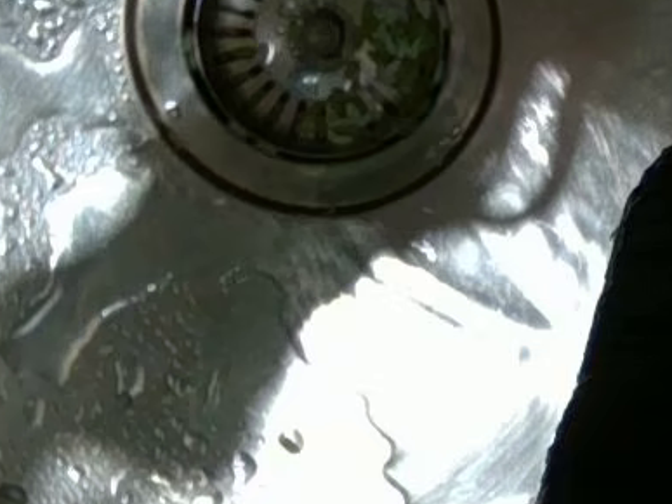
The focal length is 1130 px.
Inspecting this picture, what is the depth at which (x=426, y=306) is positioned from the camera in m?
0.40

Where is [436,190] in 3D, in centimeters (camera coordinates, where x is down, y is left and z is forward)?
(-2.1, -3.5, 39.2)

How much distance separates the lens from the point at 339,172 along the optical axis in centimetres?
39.2

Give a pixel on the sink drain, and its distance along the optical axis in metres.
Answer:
(311, 35), 0.384 metres

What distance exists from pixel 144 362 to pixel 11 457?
0.176 ft

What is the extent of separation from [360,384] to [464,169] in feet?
0.27

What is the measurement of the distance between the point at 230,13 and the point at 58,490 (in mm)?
170

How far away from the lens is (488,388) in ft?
1.33

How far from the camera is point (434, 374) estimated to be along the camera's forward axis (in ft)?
1.33

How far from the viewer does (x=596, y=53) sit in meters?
0.38

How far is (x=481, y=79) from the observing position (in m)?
0.38

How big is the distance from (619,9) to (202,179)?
0.490 feet

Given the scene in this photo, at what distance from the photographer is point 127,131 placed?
391mm

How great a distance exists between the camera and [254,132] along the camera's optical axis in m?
0.39

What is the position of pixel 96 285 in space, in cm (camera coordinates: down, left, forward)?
(1.1, 7.4, 40.0)
